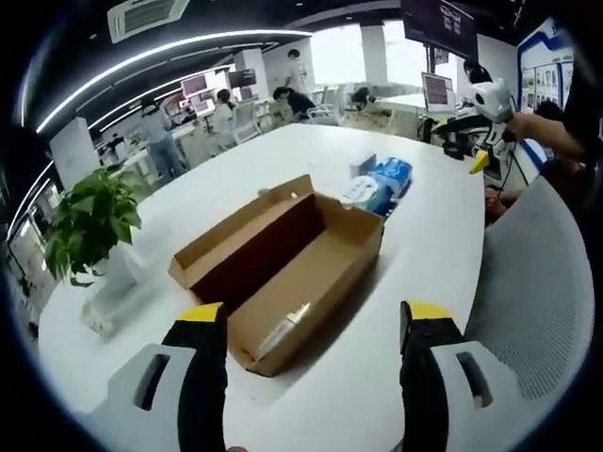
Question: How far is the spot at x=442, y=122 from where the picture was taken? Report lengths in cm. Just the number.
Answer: 33.0

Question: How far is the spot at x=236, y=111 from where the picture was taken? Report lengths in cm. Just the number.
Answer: 214.5

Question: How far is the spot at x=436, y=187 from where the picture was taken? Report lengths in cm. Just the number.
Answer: 50.4

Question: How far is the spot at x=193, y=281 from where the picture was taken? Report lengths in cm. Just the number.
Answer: 25.8

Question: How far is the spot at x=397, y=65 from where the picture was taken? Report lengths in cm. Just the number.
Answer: 354.7

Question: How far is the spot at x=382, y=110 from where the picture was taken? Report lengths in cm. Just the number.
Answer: 404.6

